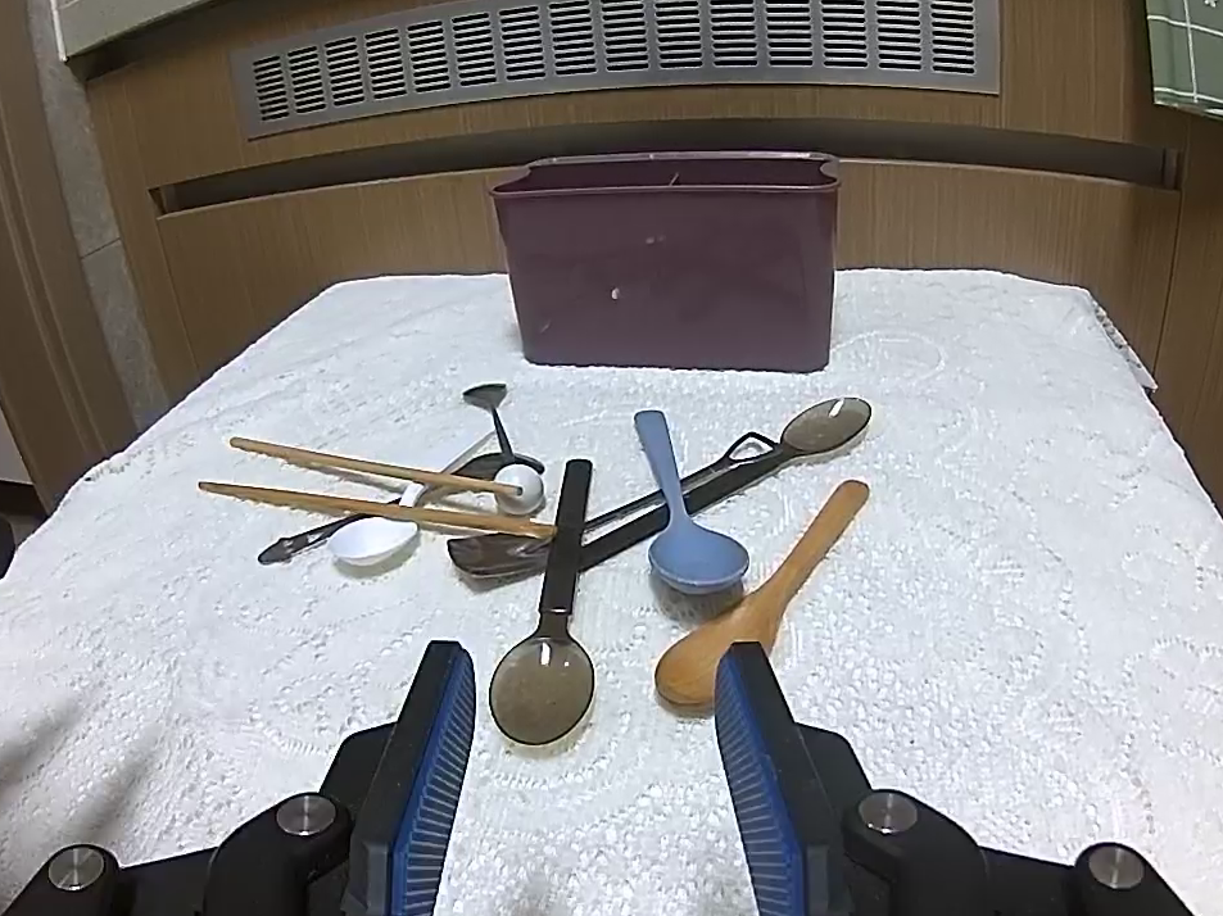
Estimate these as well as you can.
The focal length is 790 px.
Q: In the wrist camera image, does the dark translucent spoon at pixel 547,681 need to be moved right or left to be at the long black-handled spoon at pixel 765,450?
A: right
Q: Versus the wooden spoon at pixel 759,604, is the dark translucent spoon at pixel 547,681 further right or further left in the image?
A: left
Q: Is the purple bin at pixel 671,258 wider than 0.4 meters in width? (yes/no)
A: no
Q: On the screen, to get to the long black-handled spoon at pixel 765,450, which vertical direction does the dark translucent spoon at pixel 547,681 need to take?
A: up
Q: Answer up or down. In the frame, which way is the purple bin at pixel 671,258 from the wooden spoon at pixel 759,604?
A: up
